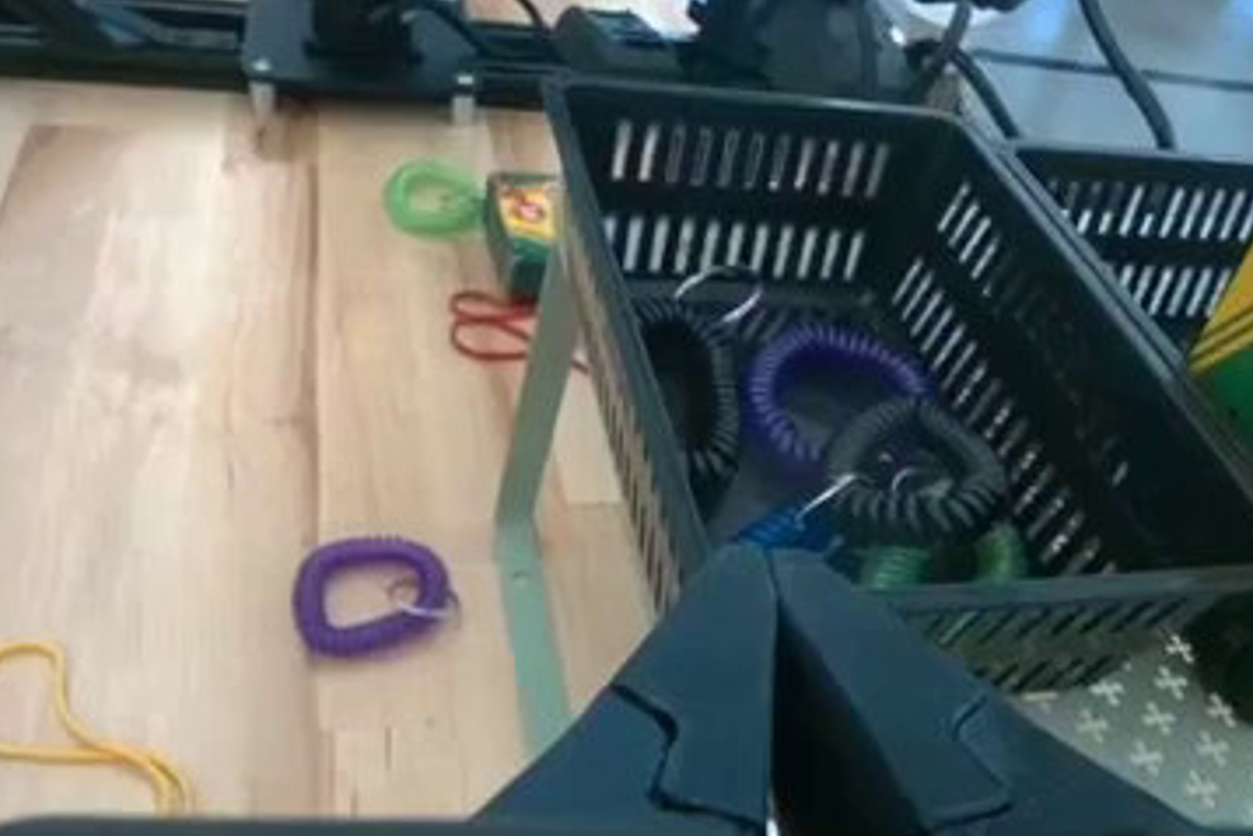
Prompt: Subtracting the camera distance of the green coil @ 428,187 from that of the purple coil @ 369,550, is the result negative or positive?
Response: Negative

Prompt: If the camera pans left, does the green coil @ 428,187 leave the frame earlier or later than whatever is at the centre right now?
Response: Later

Prompt: Hit the purple coil @ 369,550 sideways toward the farthest side edge of the frame. Which way is that, left or right?
Response: Right

Prompt: Scanning sideways across the image, starting from which edge, right or left, would the purple coil @ 369,550 turn up later?
Response: Right

